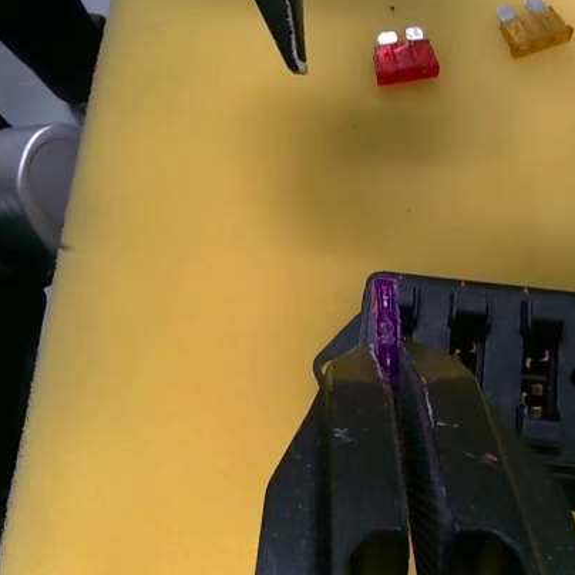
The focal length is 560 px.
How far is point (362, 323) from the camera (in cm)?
12.9
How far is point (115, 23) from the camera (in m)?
0.185
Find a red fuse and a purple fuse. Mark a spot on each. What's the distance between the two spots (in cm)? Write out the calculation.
Red fuse: at (402, 61), depth ≈ 16.1 cm
Purple fuse: at (386, 308), depth ≈ 10.0 cm
Difference in the image plane ≈ 7.4 cm
Depth difference = 16.1 - 10.0 = 6.1 cm
Distance = √(difference in the image plane² + depth difference²) = √(7.4² + 6.1²) = 9.6 cm
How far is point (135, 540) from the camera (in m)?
0.130
